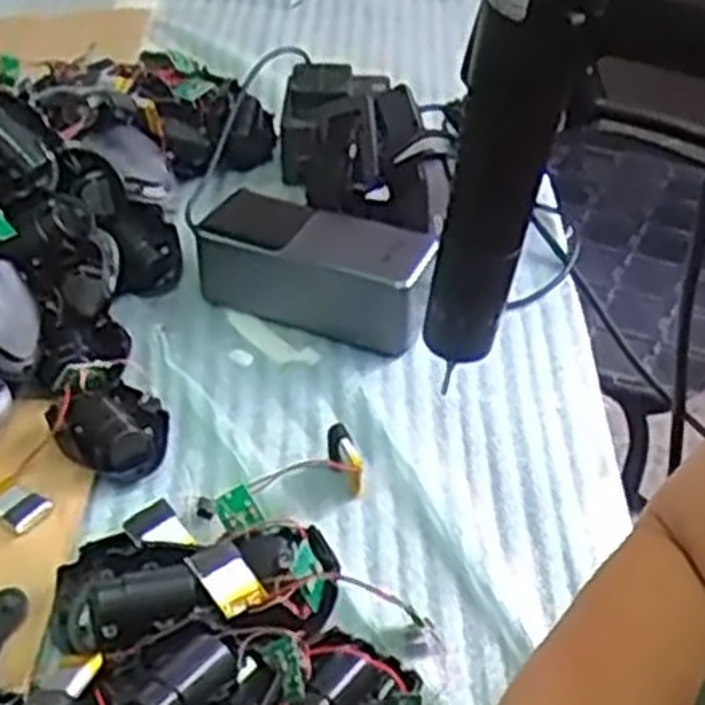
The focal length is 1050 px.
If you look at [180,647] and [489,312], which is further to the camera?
[489,312]

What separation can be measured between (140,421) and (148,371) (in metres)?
0.039

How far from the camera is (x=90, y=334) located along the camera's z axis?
565 millimetres

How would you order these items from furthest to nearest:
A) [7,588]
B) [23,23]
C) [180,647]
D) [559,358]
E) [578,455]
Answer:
[23,23] → [559,358] → [578,455] → [7,588] → [180,647]

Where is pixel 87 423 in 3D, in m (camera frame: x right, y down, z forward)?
(-0.128, 0.034, 0.505)

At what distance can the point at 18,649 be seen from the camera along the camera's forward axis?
0.422 meters

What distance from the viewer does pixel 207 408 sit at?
1.764 ft

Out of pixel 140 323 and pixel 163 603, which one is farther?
pixel 140 323

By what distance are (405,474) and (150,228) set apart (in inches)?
8.81

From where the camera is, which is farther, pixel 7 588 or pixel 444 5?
pixel 444 5

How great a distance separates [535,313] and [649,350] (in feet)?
1.606

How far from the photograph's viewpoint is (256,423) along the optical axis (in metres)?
0.534

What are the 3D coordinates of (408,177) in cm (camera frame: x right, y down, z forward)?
(3.3, -10.1, 61.3)

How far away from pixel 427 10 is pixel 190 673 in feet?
2.267

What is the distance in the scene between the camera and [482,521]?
0.483 metres

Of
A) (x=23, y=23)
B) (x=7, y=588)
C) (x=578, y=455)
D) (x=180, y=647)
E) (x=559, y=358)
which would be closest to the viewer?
(x=180, y=647)

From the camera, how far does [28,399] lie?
536 millimetres

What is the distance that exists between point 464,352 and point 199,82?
361 mm

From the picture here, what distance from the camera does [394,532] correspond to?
1.565 ft

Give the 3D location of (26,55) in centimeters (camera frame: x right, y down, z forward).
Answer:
(-24.5, -22.3, 80.1)

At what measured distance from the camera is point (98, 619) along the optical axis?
0.397 meters

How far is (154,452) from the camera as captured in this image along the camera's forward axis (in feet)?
1.670

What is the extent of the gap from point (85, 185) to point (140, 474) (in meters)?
0.177
